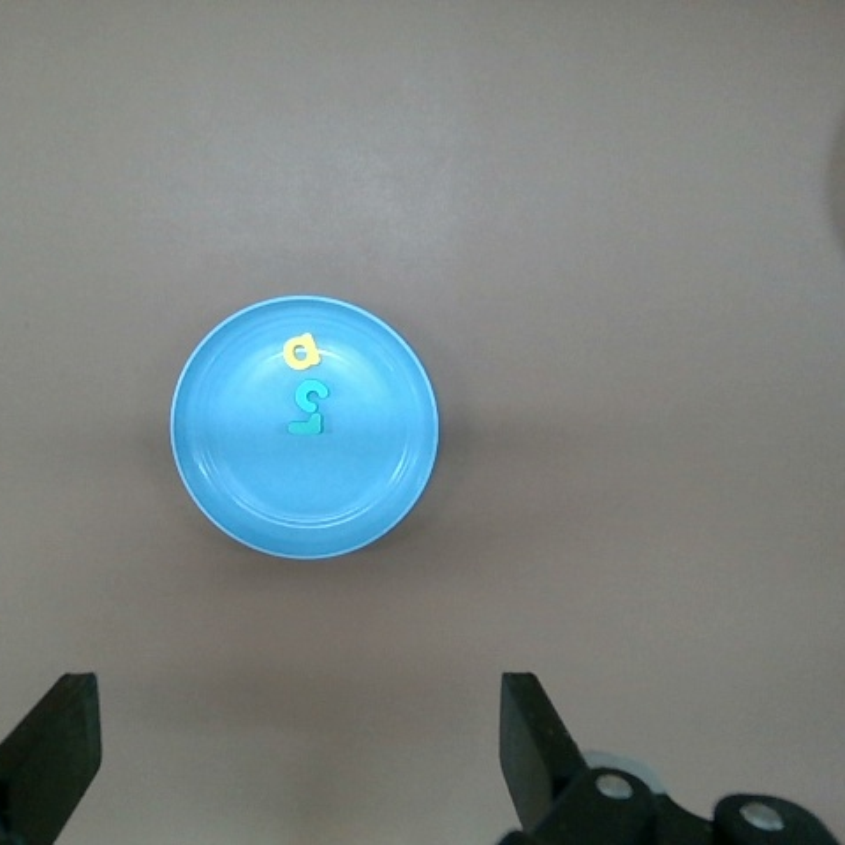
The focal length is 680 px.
* **the blue plate at (287, 504) ↔ the yellow D-like letter at (301, 351) distance:** 12 cm
* **the blue plate width estimate:** 20 cm
* **the blue plate observed depth:** 53 cm
* **the yellow D-like letter observed depth:** 51 cm
